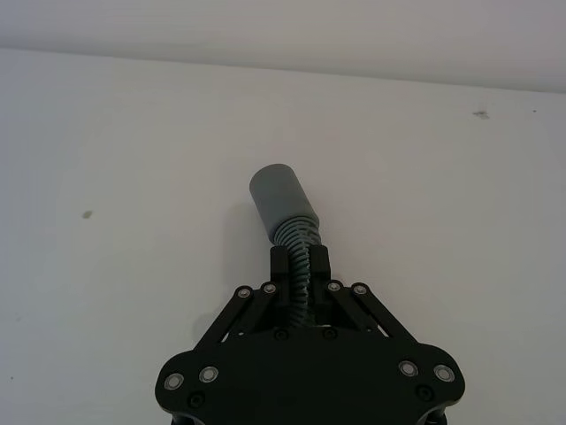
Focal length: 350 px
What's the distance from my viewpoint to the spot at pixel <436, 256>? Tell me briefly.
Roughly 19.7 centimeters.
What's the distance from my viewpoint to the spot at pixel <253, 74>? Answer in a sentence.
I'd estimate 29.5 centimeters.
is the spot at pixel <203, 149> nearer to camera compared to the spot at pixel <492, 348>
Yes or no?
No
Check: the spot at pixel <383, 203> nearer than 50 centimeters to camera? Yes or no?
Yes
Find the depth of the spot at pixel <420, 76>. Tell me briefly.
Roughly 29.4 centimeters.
